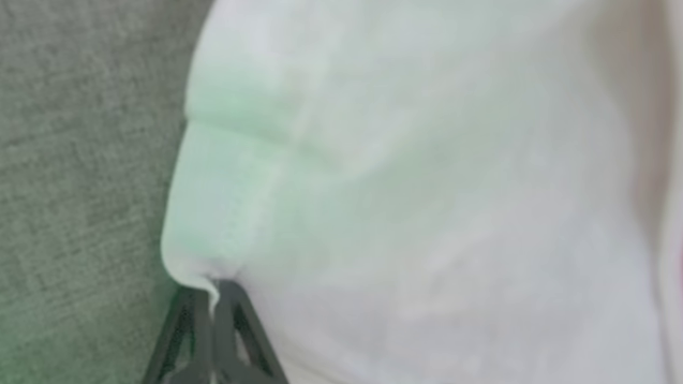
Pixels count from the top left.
Operator: From where this photo was taken, how far away is pixel (152, 265)? Report lengths in cm. Leave out the unit.
Robot: 8.3
Operator: In this picture, how far from the camera is pixel (0, 355)? Report lengths in cm. Leave out the unit.
Robot: 7.3
Operator: I want to know how far pixel (112, 295) is from the camera. Report lengths in cm. Leave out the unit.
Robot: 8.1
Operator: Find the distance between pixel (41, 295) and the camera. Report lengths in cm. Leave out the unit.
Robot: 7.6
